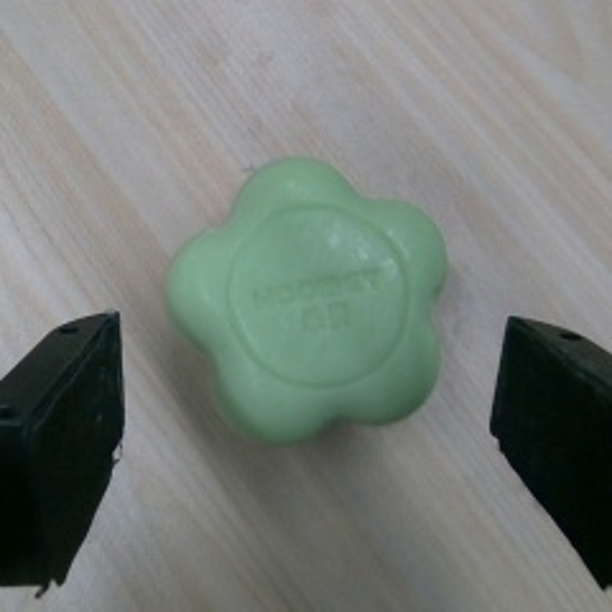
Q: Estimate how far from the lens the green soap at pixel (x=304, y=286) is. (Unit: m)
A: 0.117 m.
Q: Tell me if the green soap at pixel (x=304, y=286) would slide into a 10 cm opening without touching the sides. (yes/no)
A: Yes.
